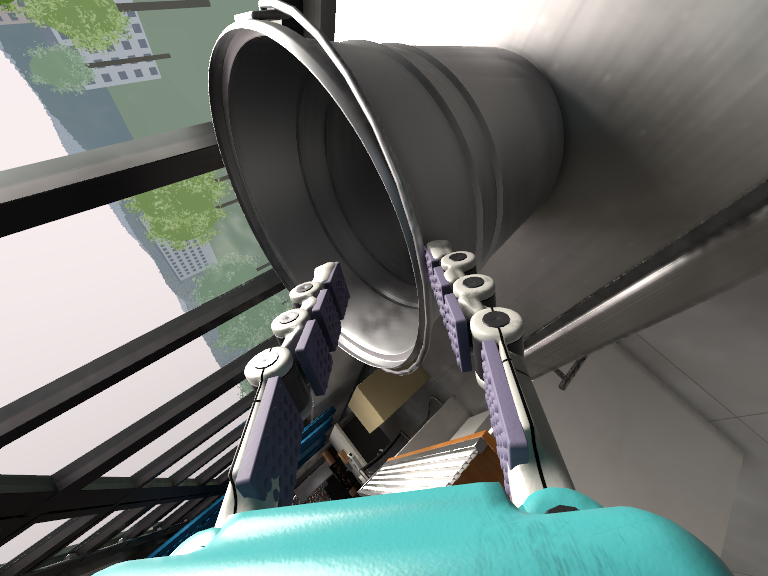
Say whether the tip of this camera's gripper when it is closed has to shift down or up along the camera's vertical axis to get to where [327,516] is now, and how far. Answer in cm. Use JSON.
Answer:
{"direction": "down", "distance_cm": 3.4}

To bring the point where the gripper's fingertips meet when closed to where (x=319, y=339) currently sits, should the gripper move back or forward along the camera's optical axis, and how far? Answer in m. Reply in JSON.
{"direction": "back", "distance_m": 0.034}

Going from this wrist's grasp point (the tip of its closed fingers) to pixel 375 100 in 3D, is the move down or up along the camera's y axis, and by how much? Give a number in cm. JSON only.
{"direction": "up", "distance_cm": 9.8}

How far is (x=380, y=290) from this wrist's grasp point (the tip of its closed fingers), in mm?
238

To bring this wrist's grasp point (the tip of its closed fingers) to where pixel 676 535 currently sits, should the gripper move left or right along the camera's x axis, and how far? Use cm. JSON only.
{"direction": "right", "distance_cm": 3.0}

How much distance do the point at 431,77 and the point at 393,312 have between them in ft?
0.730

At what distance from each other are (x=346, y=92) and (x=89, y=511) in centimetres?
221.9

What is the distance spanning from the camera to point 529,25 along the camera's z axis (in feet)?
0.940

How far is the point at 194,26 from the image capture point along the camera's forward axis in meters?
22.744

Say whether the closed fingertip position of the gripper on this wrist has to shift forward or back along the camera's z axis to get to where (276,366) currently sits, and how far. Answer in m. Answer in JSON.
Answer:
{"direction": "back", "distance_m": 0.055}

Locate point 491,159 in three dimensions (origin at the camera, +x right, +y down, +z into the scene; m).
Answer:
(0.077, -0.092, 0.221)

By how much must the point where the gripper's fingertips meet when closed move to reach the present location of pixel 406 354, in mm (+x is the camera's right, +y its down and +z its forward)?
(18, 55, 105)

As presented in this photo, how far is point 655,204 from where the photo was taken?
28.4 centimetres

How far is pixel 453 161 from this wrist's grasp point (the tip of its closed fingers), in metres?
0.097

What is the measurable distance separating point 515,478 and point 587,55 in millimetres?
350

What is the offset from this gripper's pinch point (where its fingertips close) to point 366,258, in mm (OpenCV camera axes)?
(-24, -39, 264)

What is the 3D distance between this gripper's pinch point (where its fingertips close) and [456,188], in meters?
0.086

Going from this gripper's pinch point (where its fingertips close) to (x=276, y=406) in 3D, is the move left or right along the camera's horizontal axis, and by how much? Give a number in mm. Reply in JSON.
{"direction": "left", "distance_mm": 30}

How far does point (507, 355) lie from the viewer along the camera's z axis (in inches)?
3.11

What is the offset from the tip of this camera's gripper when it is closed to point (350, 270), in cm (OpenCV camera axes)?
(-4.4, -2.3, 25.3)
